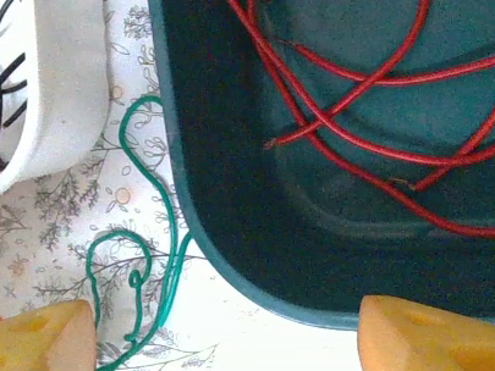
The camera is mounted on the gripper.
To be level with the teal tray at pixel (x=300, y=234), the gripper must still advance 9.5 centimetres.
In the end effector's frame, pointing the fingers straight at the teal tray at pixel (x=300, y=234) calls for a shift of 3.3 centimetres right and 4.9 centimetres down.
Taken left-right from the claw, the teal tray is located 3.3 centimetres right.
